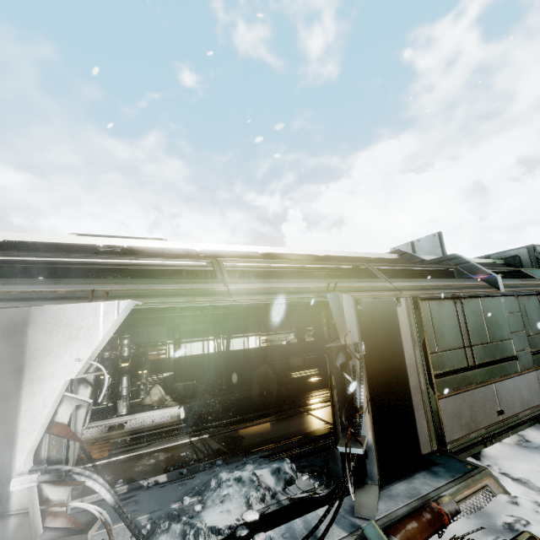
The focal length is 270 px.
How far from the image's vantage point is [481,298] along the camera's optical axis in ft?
19.8

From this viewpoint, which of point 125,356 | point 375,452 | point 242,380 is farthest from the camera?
point 242,380

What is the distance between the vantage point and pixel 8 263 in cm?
414

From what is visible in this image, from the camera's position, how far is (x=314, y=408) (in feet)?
28.8

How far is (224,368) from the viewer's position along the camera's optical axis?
1156 cm

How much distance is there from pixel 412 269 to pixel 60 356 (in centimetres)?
805

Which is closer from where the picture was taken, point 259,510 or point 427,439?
point 259,510

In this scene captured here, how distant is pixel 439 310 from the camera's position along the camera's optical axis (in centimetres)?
533

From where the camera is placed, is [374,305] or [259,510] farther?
[374,305]

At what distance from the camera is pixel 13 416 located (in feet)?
7.34

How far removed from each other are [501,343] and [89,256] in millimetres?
8269

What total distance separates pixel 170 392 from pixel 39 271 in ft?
20.6

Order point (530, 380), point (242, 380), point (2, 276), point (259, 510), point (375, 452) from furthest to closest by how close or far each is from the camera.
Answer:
point (242, 380)
point (2, 276)
point (530, 380)
point (375, 452)
point (259, 510)

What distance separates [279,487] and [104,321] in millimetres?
3529

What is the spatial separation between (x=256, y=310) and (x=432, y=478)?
8.13 m

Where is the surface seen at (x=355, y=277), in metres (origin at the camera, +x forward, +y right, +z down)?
(11.34, 3.60, 0.30)

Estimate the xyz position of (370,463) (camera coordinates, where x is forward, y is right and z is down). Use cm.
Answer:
(381, 142, 273)

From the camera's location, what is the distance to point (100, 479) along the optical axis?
2.40m

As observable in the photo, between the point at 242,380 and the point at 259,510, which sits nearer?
the point at 259,510

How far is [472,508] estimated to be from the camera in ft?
11.9

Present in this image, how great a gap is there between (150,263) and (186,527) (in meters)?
3.71

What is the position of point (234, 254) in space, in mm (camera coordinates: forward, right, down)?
(6664, -885, -385)

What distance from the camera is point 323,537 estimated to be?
9.65ft
